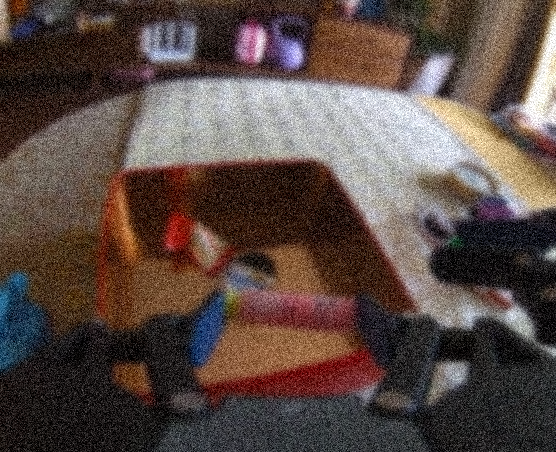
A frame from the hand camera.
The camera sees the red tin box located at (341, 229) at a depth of 11.3 inches.
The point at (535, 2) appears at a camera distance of 46.8 inches.
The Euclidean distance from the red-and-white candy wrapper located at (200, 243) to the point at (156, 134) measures 8.7 inches.
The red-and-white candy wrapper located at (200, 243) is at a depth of 10.5 inches.
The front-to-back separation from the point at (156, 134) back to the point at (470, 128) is 7.4 inches.
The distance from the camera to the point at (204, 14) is 64.7 inches.
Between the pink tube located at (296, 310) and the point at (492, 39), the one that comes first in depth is the pink tube located at (296, 310).
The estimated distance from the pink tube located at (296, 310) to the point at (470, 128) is 25.0 inches.
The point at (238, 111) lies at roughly 19.2 inches from the camera.
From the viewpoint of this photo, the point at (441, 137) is 21.1 inches away.
